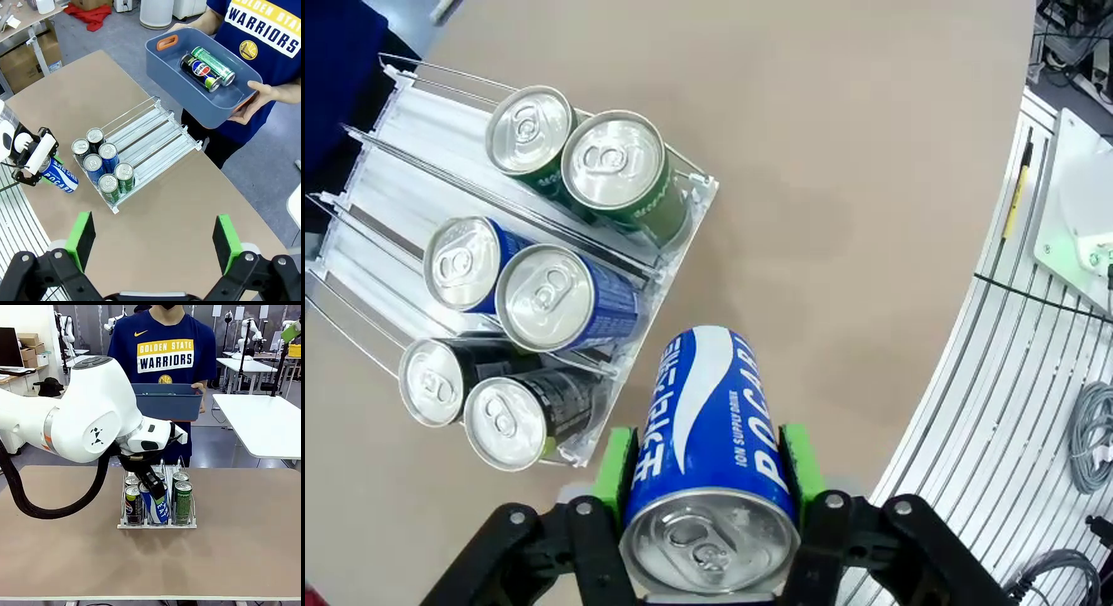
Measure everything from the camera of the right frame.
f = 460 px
is the desk @ (849, 189) nearer to camera compared to the blue can @ (705, 430) -> no
Would the surface at (893, 491) be farther from the viewpoint than the surface at (964, 284)? -> yes
Could you check which is nearer to the camera, the surface at (582, 172) or the surface at (386, 179)? -> The surface at (582, 172) is the nearer one.
camera to the surface at (829, 310) distance pls -> Roughly 13.5 in.
Of the surface at (638, 165) and the surface at (837, 423), which lies nearer to the camera? -> The surface at (638, 165) is closer to the camera.
How far are the surface at (638, 165) and the blue can @ (705, 430) from each other? -> Approximately 5.4 in.
